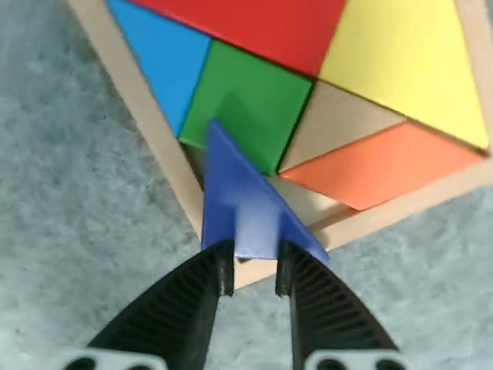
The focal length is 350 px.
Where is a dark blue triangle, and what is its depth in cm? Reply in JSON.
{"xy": [243, 209], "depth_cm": 12.4}
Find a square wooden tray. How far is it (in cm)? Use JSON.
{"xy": [129, 77], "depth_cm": 11.5}
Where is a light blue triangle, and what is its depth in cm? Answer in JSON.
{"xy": [162, 54], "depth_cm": 11.3}
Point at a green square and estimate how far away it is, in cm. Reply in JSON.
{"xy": [246, 101], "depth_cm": 11.7}
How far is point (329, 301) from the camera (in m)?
0.095
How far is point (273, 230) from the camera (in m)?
0.128
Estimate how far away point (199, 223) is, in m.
0.131
